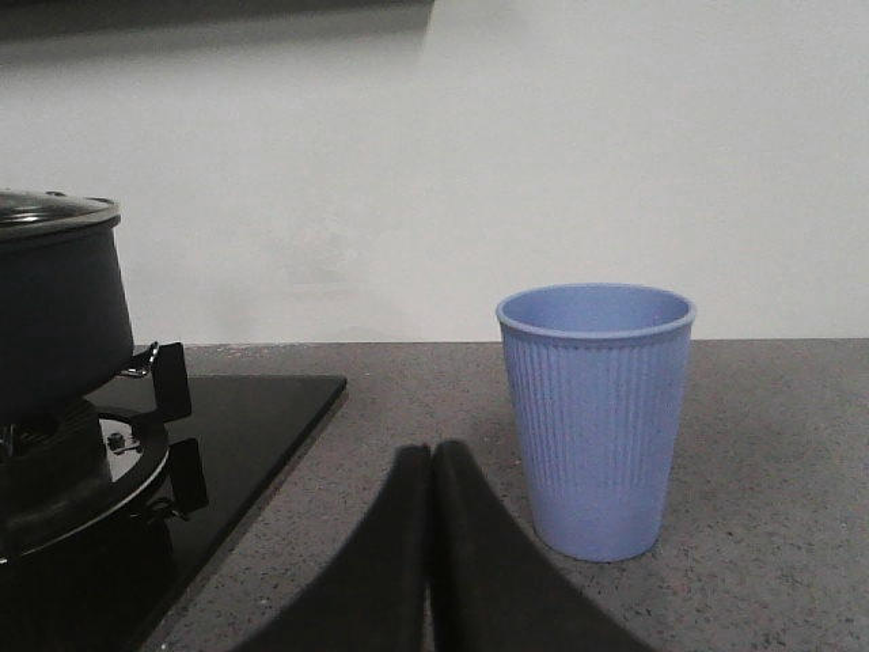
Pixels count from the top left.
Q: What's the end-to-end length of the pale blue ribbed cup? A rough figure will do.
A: 5 inches
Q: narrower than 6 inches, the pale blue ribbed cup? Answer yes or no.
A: yes
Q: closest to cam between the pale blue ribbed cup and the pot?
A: the pale blue ribbed cup
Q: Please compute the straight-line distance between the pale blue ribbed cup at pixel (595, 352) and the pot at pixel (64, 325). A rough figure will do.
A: 10 inches
